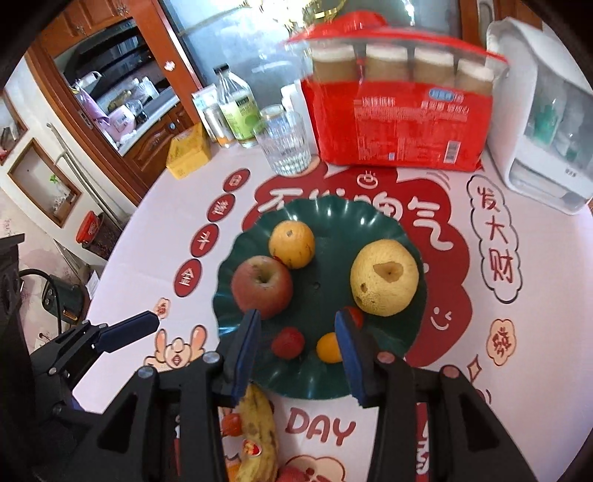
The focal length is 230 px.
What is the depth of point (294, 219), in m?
0.29
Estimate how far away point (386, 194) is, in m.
0.30
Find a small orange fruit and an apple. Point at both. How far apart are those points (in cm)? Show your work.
Small orange fruit: at (291, 243), depth ≈ 23.4 cm
Apple: at (262, 281), depth ≈ 22.0 cm
Offset across the image ≈ 4.8 cm
Depth offset = 23.4 - 22.0 = 1.4 cm
Straight-line distance = sqrt(offset across the image^2 + depth offset^2) = sqrt(4.8^2 + 1.4^2) = 5.0 cm
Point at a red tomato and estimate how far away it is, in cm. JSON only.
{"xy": [231, 422], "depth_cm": 18.4}
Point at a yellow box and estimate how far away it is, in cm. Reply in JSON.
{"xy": [190, 148], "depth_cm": 44.7}
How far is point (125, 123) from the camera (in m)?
0.86
